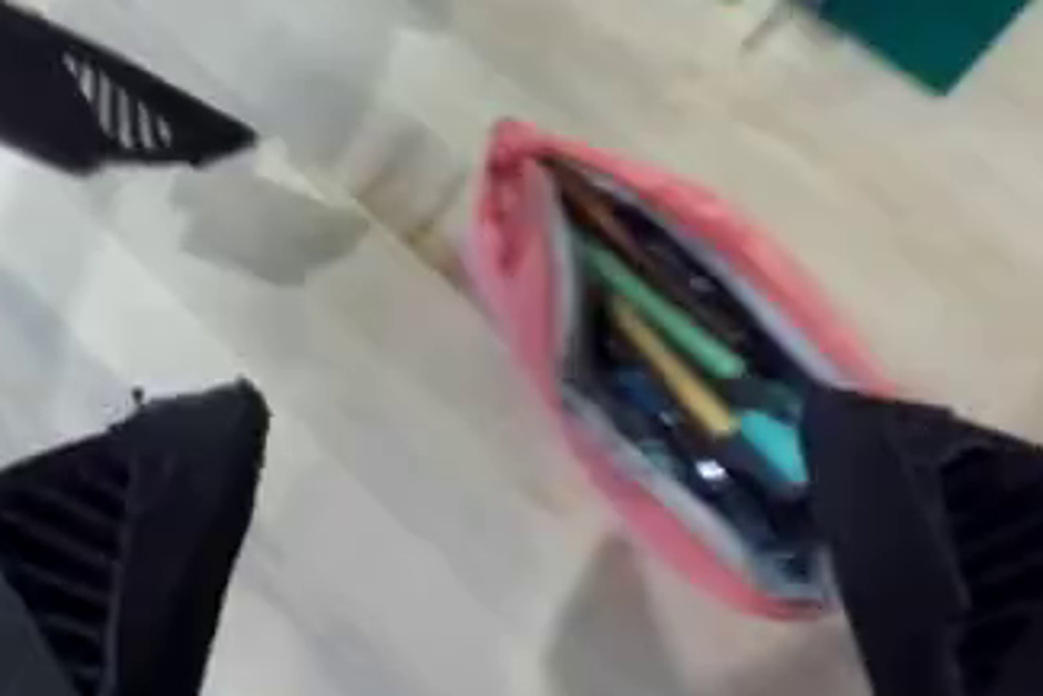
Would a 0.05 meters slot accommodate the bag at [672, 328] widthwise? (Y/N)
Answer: N
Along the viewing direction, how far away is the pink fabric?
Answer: 0.454 meters
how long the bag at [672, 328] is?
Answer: 0.190 meters
